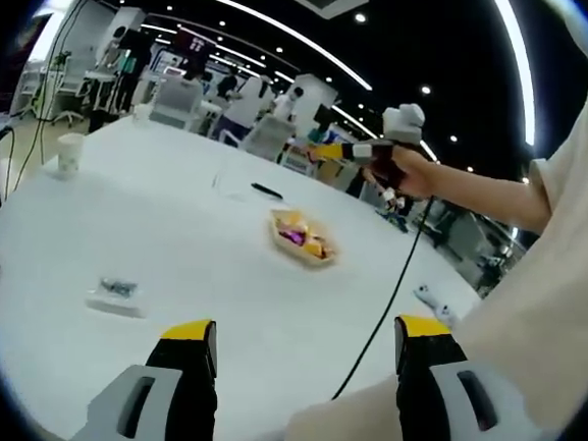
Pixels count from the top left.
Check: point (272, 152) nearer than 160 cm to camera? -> No
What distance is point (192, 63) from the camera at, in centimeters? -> Roughly 196.8 cm
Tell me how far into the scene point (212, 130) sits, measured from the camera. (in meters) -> Roughly 2.473 m
